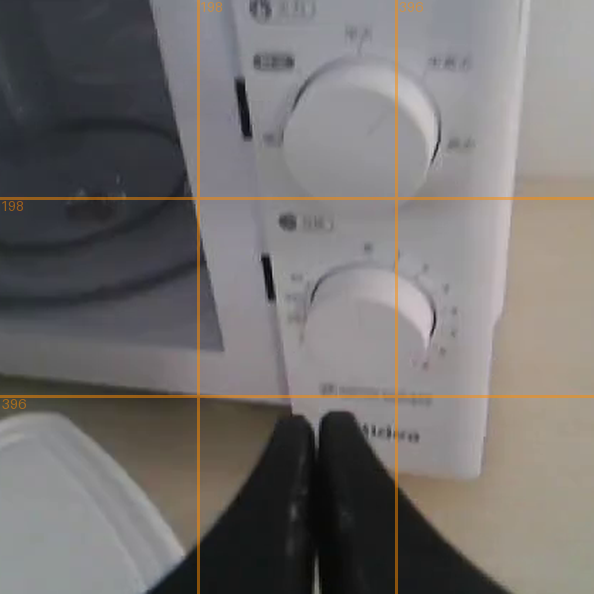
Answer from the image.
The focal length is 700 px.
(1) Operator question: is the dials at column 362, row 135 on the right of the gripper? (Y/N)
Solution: Y
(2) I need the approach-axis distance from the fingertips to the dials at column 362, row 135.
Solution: 9.9 centimeters along the approach axis.
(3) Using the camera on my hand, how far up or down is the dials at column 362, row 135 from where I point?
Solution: Target offset 4.0 centimeters up.
